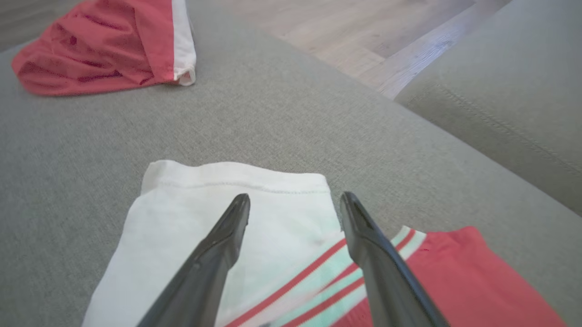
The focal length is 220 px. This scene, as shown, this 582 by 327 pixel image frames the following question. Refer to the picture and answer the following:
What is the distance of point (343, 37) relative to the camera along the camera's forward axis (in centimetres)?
104.5

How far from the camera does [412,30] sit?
1118 mm

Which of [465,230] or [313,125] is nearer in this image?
[465,230]

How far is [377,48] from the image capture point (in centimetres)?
100.7

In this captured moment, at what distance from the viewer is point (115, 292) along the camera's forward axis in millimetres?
122

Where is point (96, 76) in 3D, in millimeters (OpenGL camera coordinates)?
(-188, 102, -209)

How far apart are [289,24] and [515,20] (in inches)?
35.61

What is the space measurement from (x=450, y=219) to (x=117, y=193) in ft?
0.77

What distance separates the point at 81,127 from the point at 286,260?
207 millimetres

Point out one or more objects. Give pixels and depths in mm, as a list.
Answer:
- white cloth (190, 218): 144 mm
- crumpled garment (90, 50): 198 mm

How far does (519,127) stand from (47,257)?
50.0 cm

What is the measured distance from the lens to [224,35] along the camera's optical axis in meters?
0.29

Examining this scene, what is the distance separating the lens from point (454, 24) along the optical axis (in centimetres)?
119.9

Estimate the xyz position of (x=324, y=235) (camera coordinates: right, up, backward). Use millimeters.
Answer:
(21, -33, -139)

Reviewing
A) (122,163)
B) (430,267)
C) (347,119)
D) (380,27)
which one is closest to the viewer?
(430,267)

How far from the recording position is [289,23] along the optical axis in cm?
108.5

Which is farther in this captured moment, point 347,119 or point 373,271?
point 347,119

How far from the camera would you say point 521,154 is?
0.29 meters
